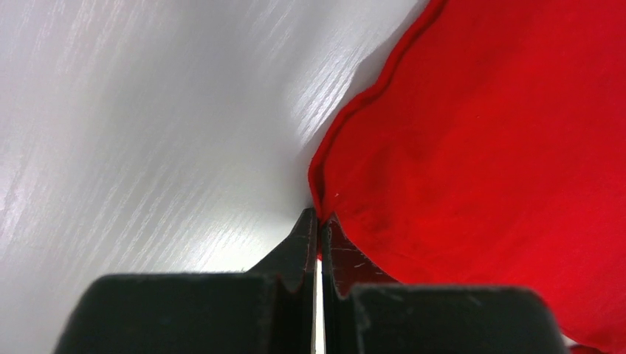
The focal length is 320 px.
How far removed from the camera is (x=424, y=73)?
0.410 feet

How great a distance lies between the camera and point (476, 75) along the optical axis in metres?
0.13

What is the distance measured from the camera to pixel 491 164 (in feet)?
0.51

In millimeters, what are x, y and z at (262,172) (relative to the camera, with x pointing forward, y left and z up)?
(133, 23, 2)

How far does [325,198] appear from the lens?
145mm

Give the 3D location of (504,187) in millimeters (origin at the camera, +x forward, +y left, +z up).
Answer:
(167, -98, -6)

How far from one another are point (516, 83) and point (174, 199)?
0.15 meters

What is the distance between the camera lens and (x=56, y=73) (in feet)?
0.32

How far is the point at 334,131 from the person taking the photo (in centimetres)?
13.0

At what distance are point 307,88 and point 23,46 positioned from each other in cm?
8.6

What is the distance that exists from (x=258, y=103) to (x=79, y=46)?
56mm

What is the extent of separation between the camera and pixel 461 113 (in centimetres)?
13.8

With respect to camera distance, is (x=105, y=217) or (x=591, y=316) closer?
(x=105, y=217)

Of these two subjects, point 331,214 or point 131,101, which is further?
point 331,214

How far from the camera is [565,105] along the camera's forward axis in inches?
5.81

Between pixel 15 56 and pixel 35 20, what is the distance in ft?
0.04

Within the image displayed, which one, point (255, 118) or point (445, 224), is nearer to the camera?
point (255, 118)
